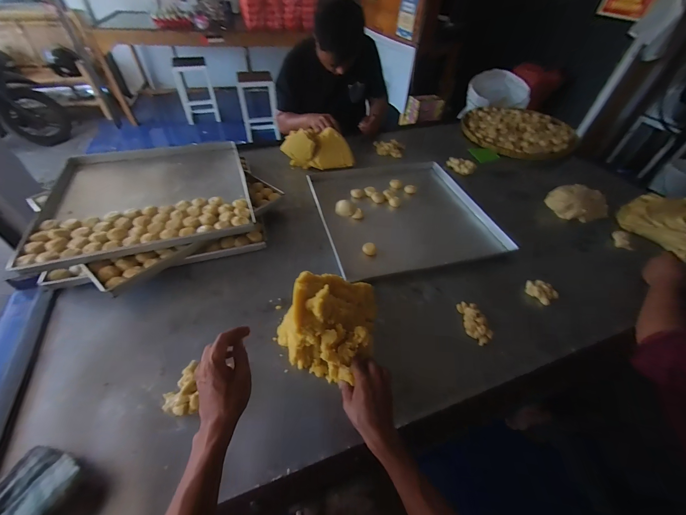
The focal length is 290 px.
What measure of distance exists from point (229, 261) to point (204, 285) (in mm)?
81

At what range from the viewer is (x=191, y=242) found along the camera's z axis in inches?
27.95

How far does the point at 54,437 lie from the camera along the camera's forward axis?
48.2 cm

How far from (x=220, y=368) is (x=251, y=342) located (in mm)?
257

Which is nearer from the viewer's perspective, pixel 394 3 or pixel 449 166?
pixel 449 166

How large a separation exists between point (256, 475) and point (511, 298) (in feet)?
1.960

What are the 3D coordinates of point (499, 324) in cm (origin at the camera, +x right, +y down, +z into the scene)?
(34.5, 14.9, 63.7)

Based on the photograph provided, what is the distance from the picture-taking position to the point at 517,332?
1.984 feet

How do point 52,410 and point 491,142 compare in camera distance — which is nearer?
point 52,410

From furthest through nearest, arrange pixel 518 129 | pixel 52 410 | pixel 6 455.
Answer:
1. pixel 518 129
2. pixel 52 410
3. pixel 6 455

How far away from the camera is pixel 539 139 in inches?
49.43

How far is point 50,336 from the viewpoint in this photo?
59.7 centimetres

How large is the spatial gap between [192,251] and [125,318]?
0.200m

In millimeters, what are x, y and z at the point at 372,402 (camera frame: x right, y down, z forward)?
(48, 237, 472)

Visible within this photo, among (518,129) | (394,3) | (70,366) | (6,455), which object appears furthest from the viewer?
(394,3)

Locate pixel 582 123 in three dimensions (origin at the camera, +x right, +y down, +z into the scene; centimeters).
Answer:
(179.3, -100.4, 215.6)

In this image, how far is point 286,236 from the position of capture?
0.814 meters

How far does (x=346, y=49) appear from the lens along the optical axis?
1.116 meters

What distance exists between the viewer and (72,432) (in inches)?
19.23

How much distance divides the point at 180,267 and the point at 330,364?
444mm

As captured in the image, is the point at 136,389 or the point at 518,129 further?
the point at 518,129

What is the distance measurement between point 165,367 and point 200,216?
1.224ft

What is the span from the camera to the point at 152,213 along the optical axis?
2.480ft
